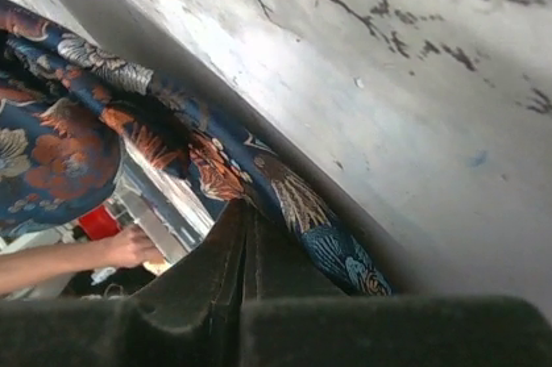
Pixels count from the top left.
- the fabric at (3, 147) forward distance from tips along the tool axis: 6 millimeters
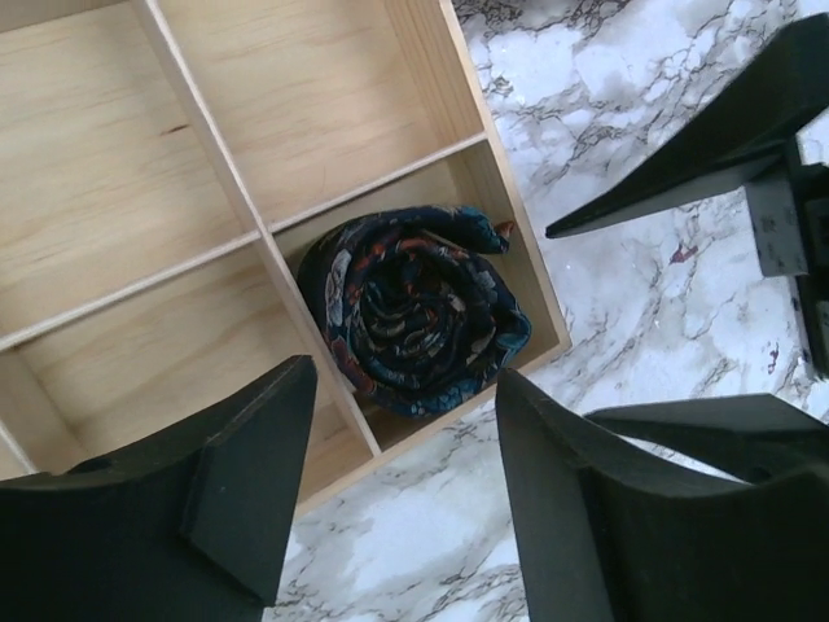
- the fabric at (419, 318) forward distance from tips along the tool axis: 67 millimeters
